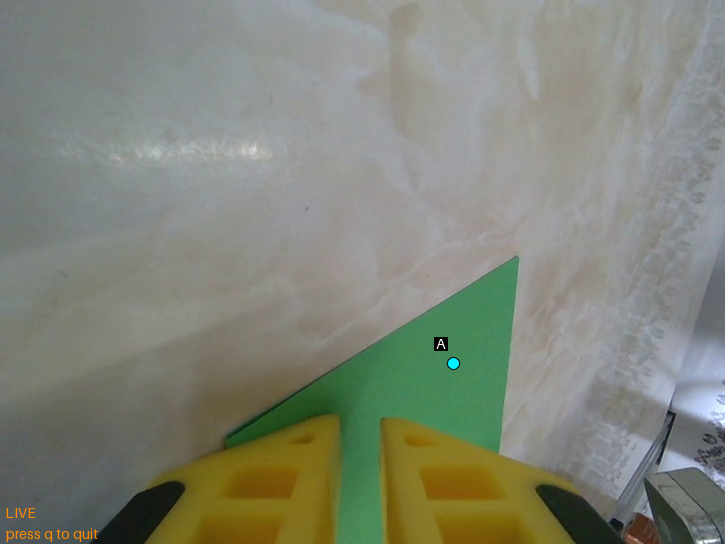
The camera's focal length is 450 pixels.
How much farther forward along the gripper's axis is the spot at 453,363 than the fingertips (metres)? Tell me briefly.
Looks like 0.030 m.
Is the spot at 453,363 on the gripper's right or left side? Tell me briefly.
Right for the spot at 453,363.
